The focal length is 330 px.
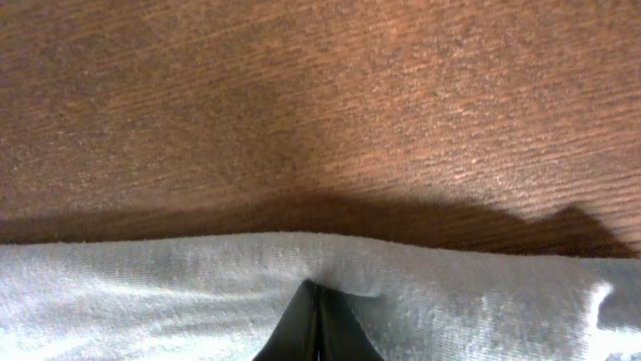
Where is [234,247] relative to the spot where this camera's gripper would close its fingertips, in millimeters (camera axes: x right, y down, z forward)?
(-24, -15, 1)

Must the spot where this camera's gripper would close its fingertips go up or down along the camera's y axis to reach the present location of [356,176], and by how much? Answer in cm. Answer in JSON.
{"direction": "up", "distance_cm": 3.6}

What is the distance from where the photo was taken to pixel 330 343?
60 mm

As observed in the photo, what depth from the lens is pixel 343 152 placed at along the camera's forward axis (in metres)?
0.09

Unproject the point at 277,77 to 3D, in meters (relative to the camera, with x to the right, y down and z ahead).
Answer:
(-0.011, -0.028, 0.091)

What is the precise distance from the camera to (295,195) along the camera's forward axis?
0.316 feet

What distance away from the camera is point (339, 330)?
2.52 inches

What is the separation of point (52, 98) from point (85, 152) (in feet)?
0.06

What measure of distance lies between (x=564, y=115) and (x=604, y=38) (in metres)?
0.02

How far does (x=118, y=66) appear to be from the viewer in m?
0.09

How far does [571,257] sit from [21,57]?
0.563 feet

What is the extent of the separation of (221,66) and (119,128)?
0.04 meters

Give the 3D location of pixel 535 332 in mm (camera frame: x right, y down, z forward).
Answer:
(58, 41, 86)

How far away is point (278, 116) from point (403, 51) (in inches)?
1.52

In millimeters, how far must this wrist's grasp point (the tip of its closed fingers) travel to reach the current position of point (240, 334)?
29

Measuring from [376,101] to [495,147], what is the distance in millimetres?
37

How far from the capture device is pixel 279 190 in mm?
96

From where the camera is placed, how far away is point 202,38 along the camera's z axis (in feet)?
0.29

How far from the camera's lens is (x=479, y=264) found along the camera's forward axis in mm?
91

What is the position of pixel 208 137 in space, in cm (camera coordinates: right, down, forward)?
(-3.2, -1.2, 9.4)

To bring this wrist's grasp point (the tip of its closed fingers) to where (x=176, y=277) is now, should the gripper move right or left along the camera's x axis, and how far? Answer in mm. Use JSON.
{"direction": "left", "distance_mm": 42}

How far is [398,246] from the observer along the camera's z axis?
0.09m
